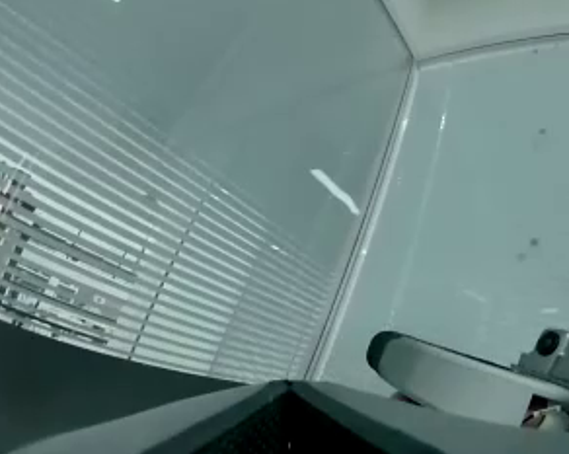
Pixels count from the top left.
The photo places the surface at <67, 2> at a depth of three hundred fifty-two millimetres.
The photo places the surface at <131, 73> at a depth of four hundred forty-seven millimetres.
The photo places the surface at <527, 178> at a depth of six hundred twenty-one millimetres.
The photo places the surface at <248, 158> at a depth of six hundred twenty-four millimetres.
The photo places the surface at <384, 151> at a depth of nine hundred fifty-six millimetres.
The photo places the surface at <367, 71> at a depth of eight hundred eighty-five millimetres.
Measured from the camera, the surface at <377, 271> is eight hundred fourteen millimetres away.
